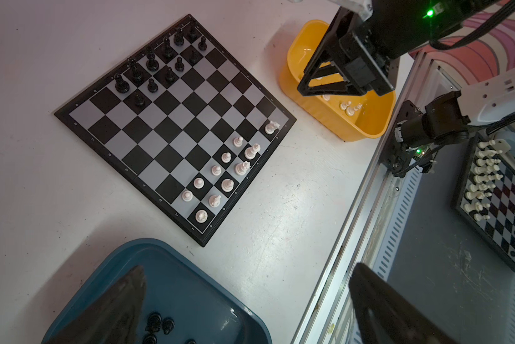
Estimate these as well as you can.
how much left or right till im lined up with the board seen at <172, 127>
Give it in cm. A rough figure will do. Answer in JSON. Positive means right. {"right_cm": -12}
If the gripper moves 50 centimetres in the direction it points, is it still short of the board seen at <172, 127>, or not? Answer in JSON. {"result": false}
